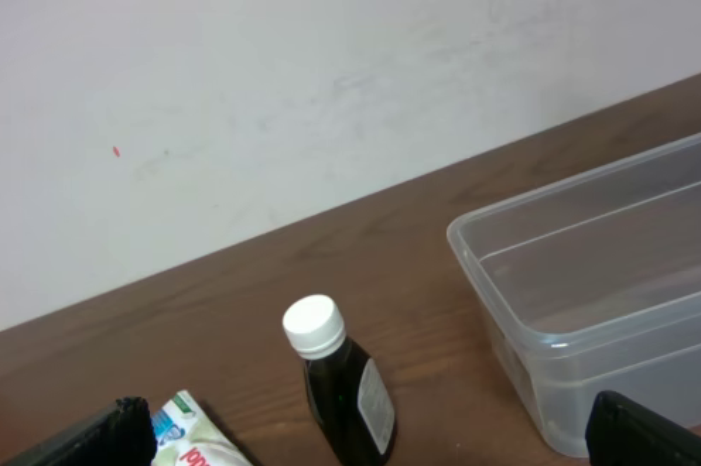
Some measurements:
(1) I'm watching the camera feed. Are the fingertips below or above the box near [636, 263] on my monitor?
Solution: Below
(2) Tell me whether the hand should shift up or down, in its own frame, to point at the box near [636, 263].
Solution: Down
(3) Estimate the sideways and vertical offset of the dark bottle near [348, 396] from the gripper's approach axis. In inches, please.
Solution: Left 0.2 in, down 4.2 in
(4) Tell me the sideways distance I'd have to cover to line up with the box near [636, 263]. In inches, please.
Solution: Right 8.1 in
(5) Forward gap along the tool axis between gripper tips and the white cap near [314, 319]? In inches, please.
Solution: 5.0 in
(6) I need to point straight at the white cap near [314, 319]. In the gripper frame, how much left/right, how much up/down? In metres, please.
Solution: Left 0.023 m, down 0.062 m
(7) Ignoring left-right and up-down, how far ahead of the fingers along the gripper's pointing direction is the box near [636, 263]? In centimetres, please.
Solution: 22.9 cm
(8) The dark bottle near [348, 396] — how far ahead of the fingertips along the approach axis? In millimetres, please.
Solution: 120 mm
